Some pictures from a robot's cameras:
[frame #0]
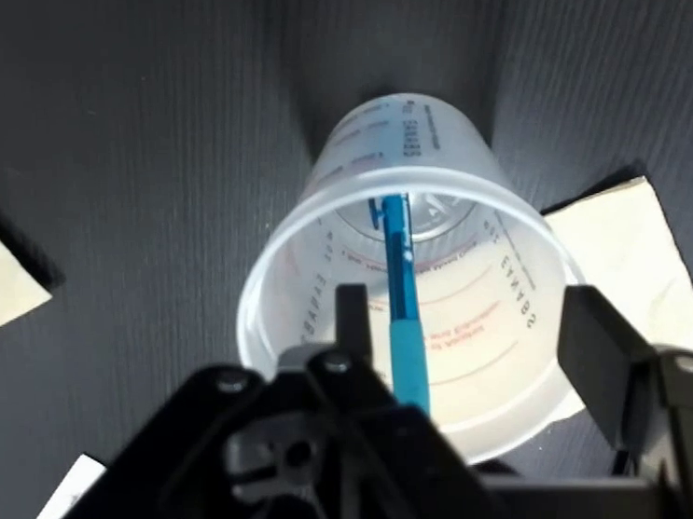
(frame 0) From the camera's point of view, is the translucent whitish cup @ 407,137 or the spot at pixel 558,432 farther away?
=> The spot at pixel 558,432
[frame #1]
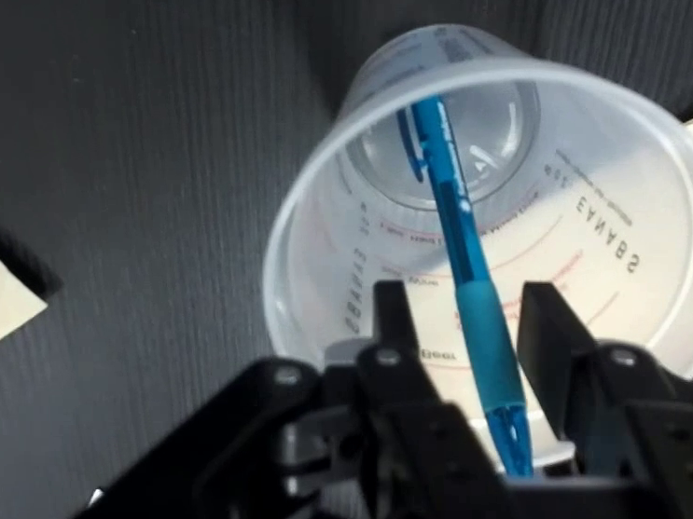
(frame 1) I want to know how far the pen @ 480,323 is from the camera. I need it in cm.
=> 16.9 cm
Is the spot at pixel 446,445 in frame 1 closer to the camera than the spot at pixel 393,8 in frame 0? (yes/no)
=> Yes
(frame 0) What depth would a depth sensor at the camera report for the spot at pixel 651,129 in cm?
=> 25.8 cm
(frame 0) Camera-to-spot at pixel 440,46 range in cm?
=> 24.6 cm
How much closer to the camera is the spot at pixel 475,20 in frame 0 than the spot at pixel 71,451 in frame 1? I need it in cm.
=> 6.6 cm
